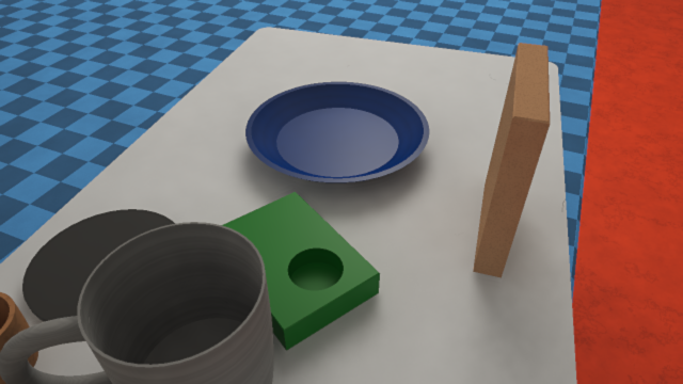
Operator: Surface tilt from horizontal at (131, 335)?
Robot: 86°
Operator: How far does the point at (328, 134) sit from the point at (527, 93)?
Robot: 0.184 m
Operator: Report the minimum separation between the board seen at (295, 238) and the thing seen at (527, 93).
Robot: 0.058 m
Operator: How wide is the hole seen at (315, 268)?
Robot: 0.030 m
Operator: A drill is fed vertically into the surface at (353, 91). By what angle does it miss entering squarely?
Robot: 38°
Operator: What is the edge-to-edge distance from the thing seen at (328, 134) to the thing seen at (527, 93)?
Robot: 0.047 m
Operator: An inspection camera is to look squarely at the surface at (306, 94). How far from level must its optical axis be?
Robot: 52°
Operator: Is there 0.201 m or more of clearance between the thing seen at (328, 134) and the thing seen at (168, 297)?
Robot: no
